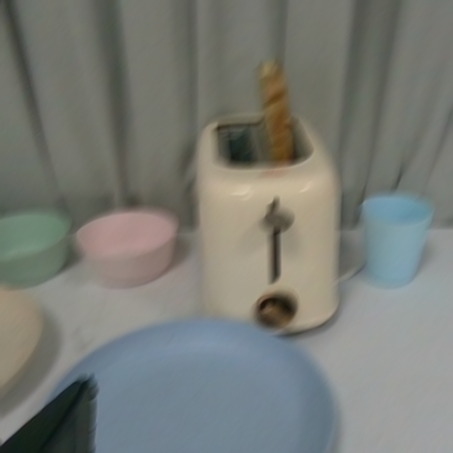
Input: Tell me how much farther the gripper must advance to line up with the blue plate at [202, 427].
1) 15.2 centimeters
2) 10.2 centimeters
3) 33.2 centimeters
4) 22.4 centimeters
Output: 4)
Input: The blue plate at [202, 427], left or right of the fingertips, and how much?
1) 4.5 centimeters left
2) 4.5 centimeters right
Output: 1)
